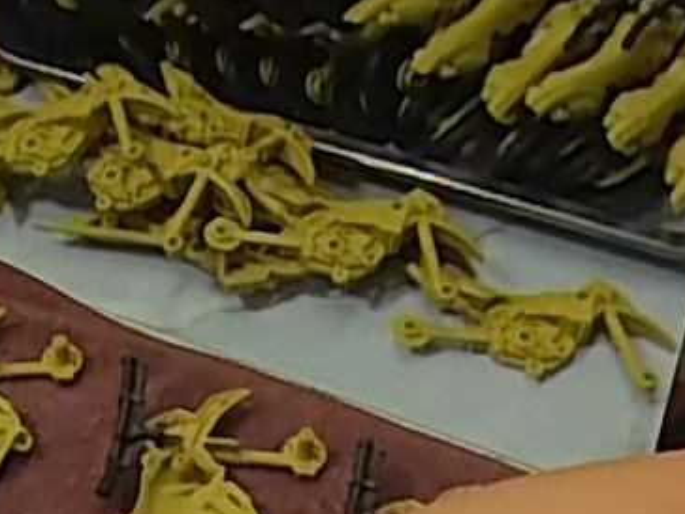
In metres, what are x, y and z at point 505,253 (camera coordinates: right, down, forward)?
(0.064, -0.002, 0.524)

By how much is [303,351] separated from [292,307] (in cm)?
2.1

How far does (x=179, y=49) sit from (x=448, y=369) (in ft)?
0.590

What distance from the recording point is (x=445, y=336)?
47.4 cm

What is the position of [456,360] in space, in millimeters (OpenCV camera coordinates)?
(40, 37, 473)

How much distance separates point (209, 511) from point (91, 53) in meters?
0.225

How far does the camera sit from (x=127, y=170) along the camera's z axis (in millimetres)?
479

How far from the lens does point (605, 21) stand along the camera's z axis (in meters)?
0.541

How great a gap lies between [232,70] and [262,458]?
0.616 ft

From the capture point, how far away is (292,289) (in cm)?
49.0

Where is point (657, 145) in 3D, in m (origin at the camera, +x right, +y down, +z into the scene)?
(0.124, -0.044, 0.525)

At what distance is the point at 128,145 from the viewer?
0.472 meters

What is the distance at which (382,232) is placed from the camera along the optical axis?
0.484m

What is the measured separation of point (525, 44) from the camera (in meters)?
0.545

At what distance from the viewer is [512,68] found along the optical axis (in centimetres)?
51.8

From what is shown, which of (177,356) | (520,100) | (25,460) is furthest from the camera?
(520,100)

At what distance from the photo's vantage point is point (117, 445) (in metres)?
0.410

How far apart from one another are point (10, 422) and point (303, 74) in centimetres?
20.4

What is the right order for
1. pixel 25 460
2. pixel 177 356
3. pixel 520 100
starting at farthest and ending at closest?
pixel 520 100 → pixel 177 356 → pixel 25 460

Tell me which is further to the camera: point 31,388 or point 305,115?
point 305,115

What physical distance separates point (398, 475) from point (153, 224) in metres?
0.145

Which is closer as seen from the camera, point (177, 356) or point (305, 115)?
point (177, 356)
